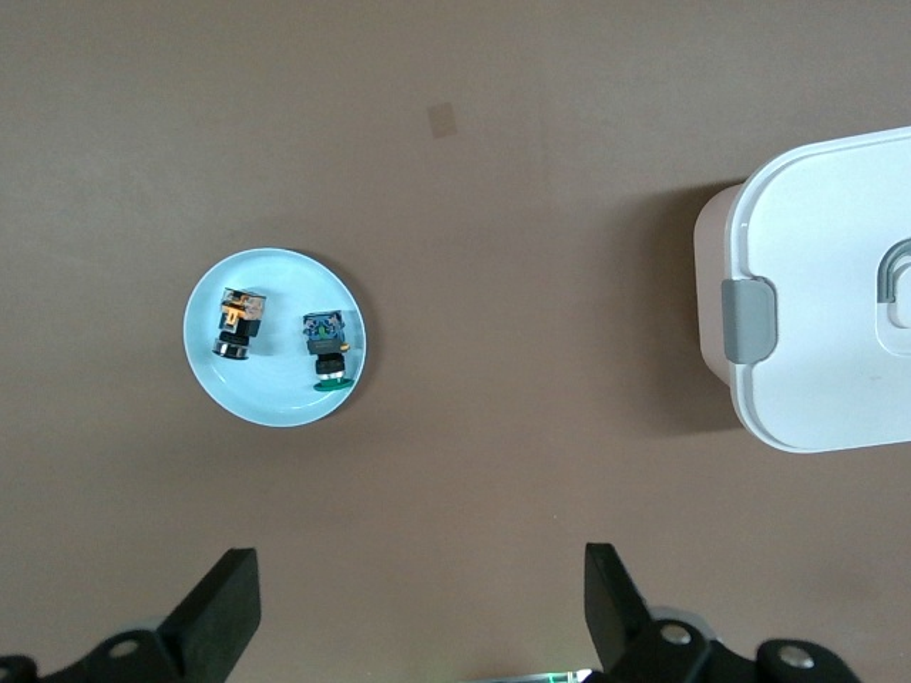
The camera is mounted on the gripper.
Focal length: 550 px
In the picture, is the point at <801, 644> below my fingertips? yes
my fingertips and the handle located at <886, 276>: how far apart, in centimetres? 41.5
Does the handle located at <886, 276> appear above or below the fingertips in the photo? above
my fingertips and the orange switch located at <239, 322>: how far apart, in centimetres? 43.1
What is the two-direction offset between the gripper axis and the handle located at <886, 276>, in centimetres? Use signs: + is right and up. 32.1, 9.3
